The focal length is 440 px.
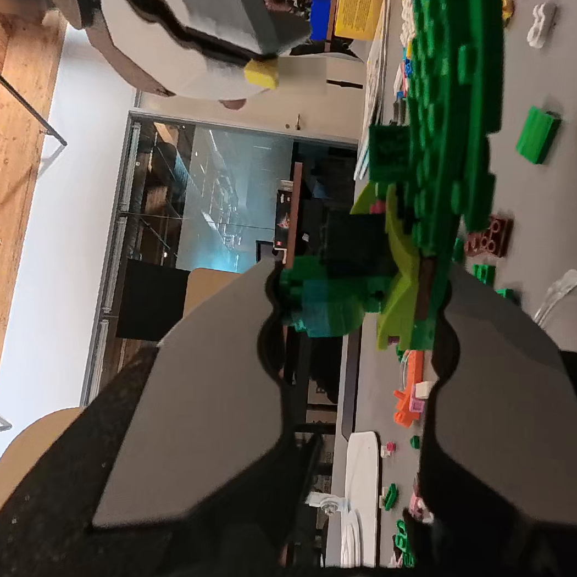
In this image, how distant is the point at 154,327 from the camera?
1.723m

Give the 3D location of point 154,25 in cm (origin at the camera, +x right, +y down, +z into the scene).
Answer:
(-3.8, -7.8, 14.3)

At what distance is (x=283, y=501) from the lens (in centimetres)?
7.7

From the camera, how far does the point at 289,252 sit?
1.831 m

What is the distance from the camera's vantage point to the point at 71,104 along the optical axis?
434.3 centimetres

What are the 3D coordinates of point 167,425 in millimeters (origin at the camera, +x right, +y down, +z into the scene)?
(-19, 23, 78)

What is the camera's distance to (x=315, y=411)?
10.012 ft

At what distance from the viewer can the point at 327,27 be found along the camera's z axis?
258.6 centimetres

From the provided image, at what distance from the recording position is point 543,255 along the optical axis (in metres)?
0.140

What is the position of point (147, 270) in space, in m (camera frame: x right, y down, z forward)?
(-0.495, -0.059, 1.742)

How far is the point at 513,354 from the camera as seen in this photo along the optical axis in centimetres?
8.4

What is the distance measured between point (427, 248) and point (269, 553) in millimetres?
65

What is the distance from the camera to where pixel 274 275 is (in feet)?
0.393
